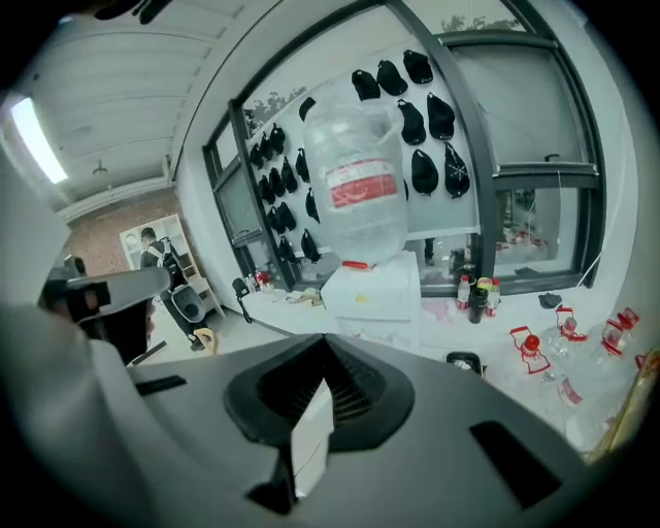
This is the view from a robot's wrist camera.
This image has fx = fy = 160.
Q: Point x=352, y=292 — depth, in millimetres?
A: 432 millimetres
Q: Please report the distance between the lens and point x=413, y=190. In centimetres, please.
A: 79 centimetres
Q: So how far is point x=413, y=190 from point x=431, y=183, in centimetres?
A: 11 centimetres
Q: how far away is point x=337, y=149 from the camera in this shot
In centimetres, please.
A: 33 centimetres
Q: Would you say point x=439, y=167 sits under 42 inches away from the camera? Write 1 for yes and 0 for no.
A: 1
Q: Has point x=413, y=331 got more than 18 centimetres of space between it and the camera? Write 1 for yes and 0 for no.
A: 1
